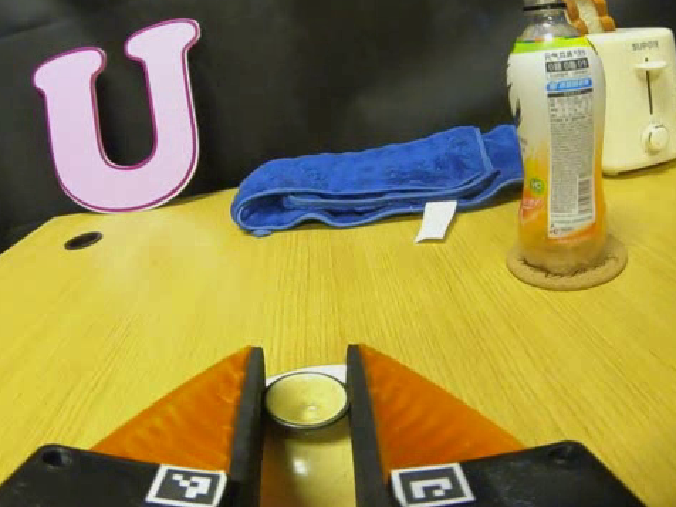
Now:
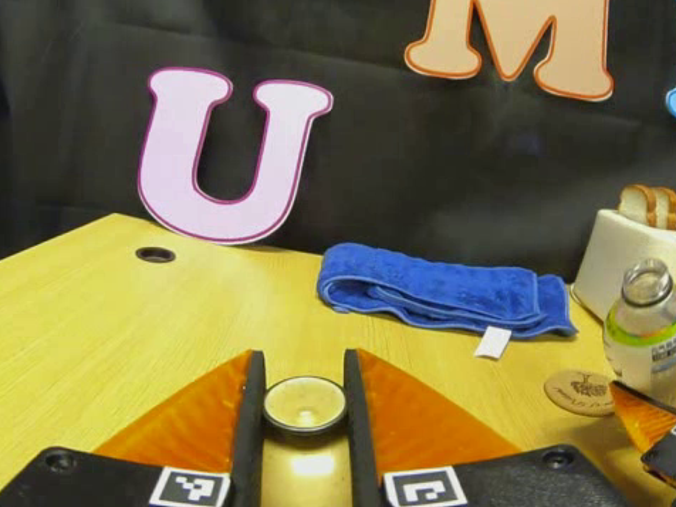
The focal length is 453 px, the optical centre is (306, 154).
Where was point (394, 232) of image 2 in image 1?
[318, 137]
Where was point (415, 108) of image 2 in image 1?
[281, 2]
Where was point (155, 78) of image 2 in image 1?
[37, 76]
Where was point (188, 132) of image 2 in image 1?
[82, 113]
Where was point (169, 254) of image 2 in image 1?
[96, 236]
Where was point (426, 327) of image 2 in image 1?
[356, 224]
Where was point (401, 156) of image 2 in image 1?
[288, 58]
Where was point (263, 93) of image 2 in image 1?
[132, 46]
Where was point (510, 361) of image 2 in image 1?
[459, 238]
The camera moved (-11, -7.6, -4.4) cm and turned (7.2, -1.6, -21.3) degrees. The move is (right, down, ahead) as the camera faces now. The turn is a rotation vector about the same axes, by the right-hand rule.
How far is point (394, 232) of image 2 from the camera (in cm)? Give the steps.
Same point in image 1: (318, 137)
Lens distortion: too large to triangulate
Depth by eye: about 70.4 cm
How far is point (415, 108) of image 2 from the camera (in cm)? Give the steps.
Same point in image 1: (281, 2)
Lens distortion: too large to triangulate
Depth by eye: about 67.0 cm
